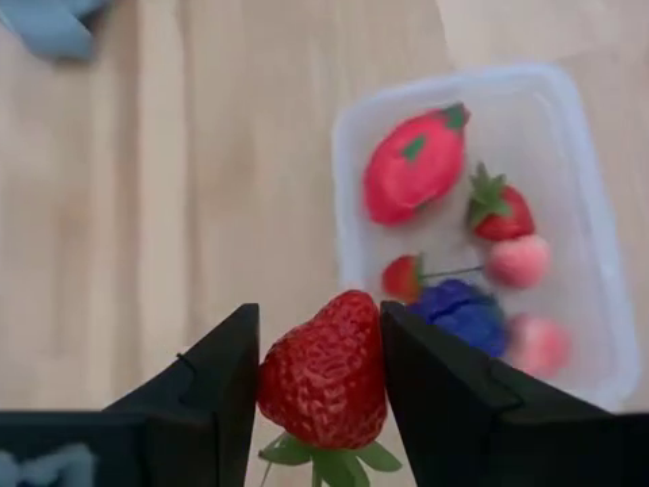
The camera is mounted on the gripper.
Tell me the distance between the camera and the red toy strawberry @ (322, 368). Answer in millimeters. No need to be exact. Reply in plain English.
Roughly 87 millimetres from the viewpoint.
